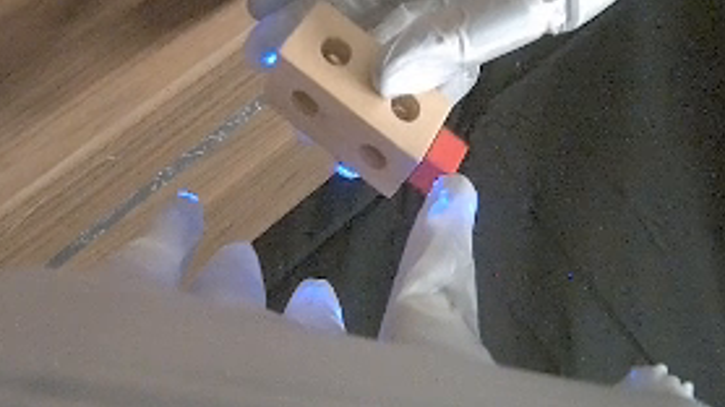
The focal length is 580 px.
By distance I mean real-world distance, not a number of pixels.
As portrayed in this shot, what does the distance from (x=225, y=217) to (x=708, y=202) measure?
1.949ft

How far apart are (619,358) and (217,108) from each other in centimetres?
52.9

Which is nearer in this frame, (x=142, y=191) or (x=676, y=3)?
(x=142, y=191)

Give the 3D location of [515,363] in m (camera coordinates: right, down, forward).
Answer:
(0.172, 0.168, 0.653)

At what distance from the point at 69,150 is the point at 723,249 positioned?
0.730 meters

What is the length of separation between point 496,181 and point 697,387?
31.6 centimetres

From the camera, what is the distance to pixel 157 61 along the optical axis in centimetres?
31.5

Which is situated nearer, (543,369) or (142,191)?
(142,191)

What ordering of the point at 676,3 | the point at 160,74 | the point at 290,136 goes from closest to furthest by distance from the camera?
the point at 160,74 → the point at 290,136 → the point at 676,3

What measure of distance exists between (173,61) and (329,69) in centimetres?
13.4

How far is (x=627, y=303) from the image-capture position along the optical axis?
685 millimetres

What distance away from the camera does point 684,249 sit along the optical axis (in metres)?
0.712

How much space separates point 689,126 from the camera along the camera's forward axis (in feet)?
2.502

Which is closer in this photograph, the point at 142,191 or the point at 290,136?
the point at 142,191

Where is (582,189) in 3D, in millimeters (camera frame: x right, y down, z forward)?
(273, -16, 723)

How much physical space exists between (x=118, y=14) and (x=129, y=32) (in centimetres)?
1.4

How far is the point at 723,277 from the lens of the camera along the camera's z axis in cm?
70.6

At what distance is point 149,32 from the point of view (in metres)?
0.294

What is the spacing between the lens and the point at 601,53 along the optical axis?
784 mm

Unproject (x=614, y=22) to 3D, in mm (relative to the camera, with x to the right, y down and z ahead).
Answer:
(343, -228, 801)

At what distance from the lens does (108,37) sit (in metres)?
0.277

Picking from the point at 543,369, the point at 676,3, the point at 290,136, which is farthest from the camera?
the point at 676,3

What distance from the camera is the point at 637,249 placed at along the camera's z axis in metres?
0.707
